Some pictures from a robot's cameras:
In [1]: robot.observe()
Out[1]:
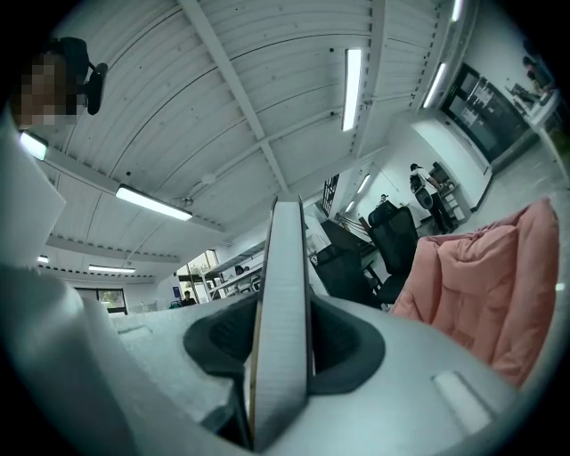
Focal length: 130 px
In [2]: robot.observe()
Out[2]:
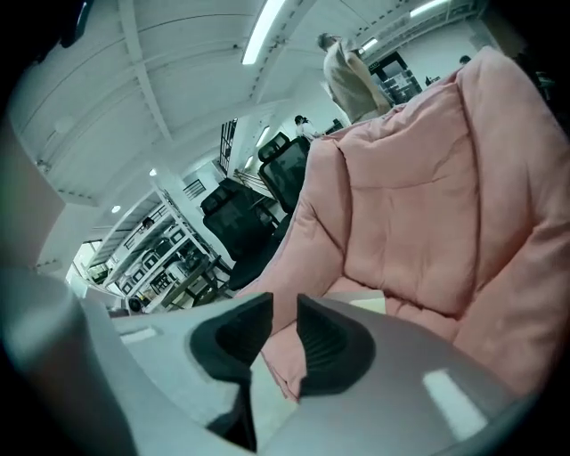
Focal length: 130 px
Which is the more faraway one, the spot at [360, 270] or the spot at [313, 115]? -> The spot at [313, 115].
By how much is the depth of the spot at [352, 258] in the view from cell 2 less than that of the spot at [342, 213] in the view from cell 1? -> 5.76 m.
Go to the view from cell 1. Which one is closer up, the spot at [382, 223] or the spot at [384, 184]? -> The spot at [382, 223].
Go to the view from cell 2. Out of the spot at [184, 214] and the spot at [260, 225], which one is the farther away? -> The spot at [184, 214].
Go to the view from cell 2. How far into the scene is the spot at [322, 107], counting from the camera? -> 2.74 m.
